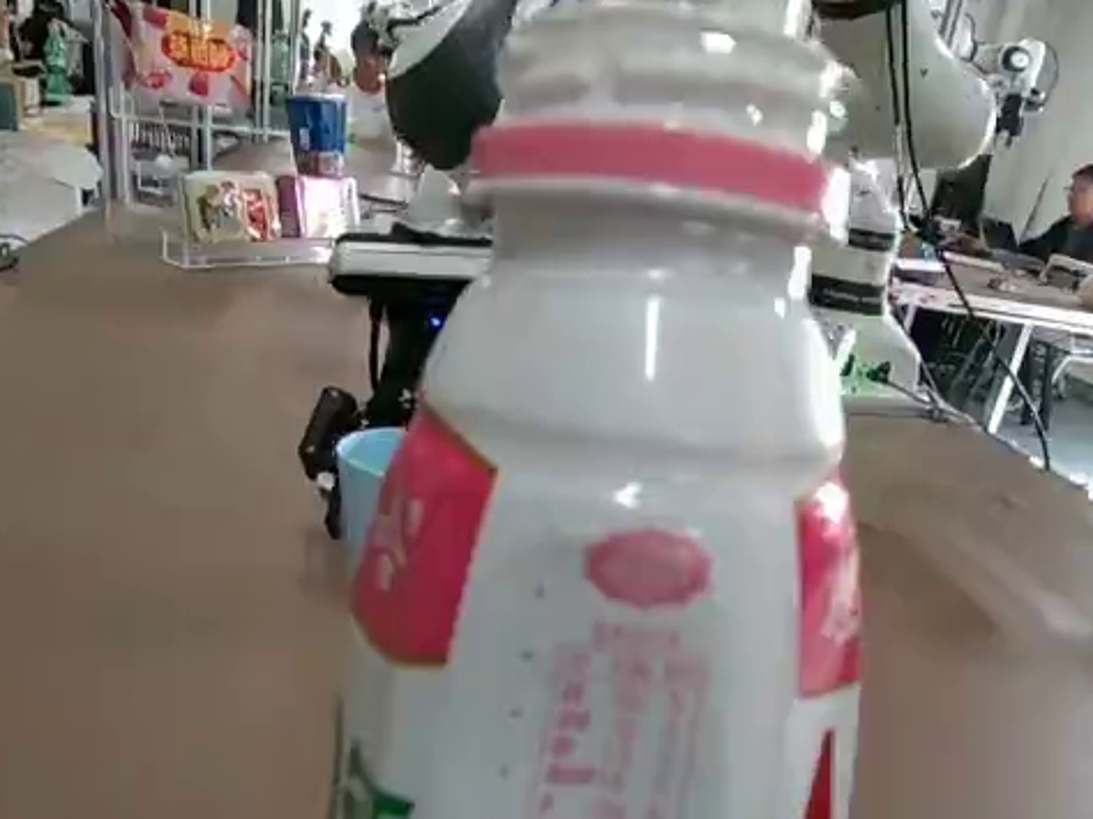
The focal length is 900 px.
(1) Give the true size of the red-and-white label at (439, 481) along its longest axis. Tell me briefly.
Solution: Measured along its longest side, the red-and-white label at (439, 481) is about 0.024 metres.
(2) Quick one: depth of the cup at (363, 453)? Tell me briefly.
Solution: Seen from the camera, the cup at (363, 453) lies at a depth of 0.503 metres.
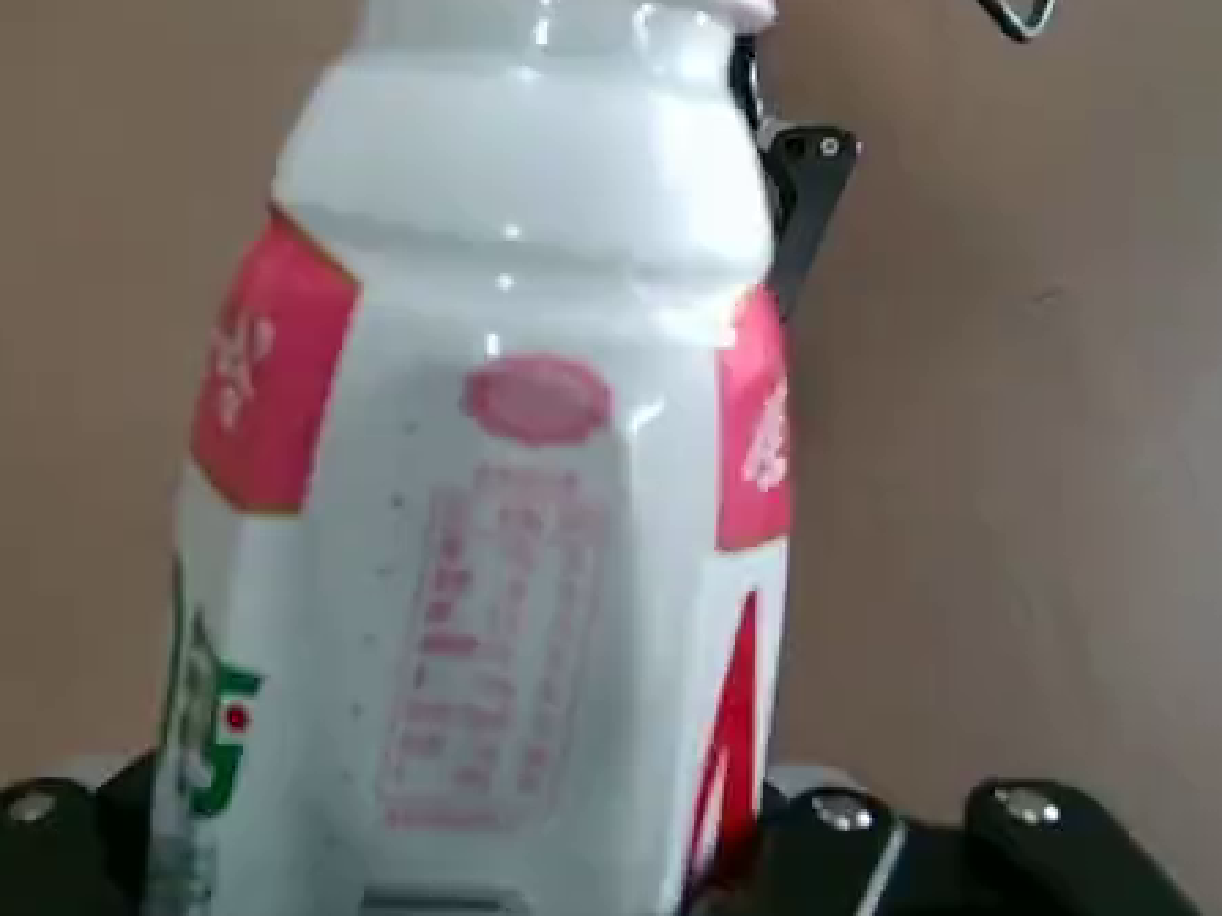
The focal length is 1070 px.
(3) Quick one: depth of the white bottle at (482, 507)? Tell me briefly.
Solution: Seen from the camera, the white bottle at (482, 507) lies at a depth of 0.085 metres.
